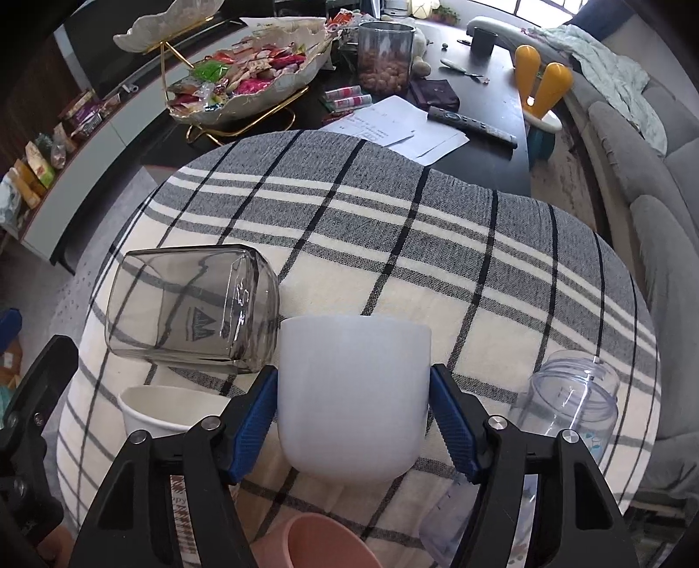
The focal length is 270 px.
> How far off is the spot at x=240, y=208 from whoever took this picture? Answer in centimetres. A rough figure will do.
Maybe 19 centimetres.
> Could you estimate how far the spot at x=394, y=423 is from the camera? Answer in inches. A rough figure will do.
Estimated at 3 inches.
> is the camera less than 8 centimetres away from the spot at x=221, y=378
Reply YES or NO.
NO.
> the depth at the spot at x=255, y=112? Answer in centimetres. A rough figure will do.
28 centimetres, roughly.
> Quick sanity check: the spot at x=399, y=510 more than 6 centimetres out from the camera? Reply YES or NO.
YES.
